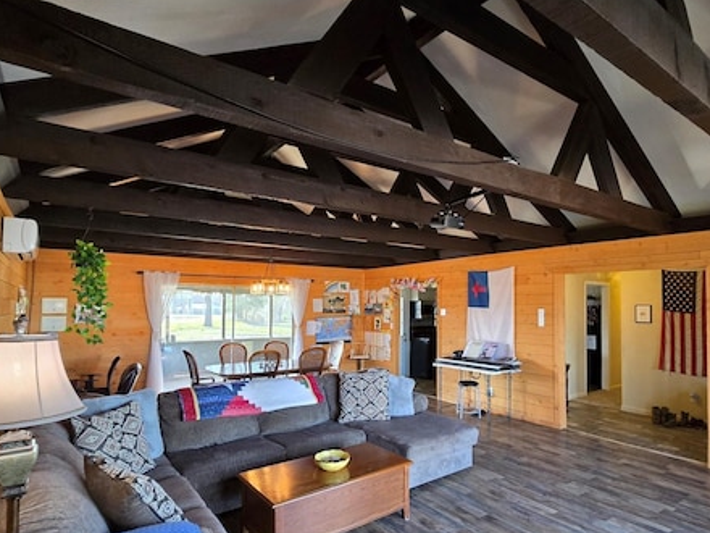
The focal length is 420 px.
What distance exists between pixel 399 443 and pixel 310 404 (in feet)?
3.21

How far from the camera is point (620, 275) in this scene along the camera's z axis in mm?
6889

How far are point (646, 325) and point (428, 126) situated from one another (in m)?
5.40

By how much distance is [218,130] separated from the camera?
4.02 m

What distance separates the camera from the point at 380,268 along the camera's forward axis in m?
8.72

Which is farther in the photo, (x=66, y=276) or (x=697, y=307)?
(x=66, y=276)

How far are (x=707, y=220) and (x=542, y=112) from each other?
2.08 m

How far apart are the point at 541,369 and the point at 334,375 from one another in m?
2.86

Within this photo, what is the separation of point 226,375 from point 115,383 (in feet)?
6.91

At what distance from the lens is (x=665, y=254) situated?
14.1ft

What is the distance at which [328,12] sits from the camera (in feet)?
8.80

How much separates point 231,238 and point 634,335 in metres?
5.99

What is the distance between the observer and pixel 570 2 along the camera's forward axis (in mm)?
1170

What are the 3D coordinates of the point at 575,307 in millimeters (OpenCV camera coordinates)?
(3545, 673, 6438)

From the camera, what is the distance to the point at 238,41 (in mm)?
2678

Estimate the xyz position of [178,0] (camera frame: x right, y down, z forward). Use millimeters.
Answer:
(-762, -1157, 2014)

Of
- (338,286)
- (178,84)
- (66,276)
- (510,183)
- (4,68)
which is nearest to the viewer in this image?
(178,84)

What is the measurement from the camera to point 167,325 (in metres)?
7.34

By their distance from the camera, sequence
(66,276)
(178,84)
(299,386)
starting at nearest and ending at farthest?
1. (178,84)
2. (299,386)
3. (66,276)

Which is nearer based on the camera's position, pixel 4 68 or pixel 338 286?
pixel 4 68

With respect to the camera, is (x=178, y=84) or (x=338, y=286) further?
(x=338, y=286)

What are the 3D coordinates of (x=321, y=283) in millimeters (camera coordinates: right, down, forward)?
(-627, 380, 8693)

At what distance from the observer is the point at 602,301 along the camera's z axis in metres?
7.21
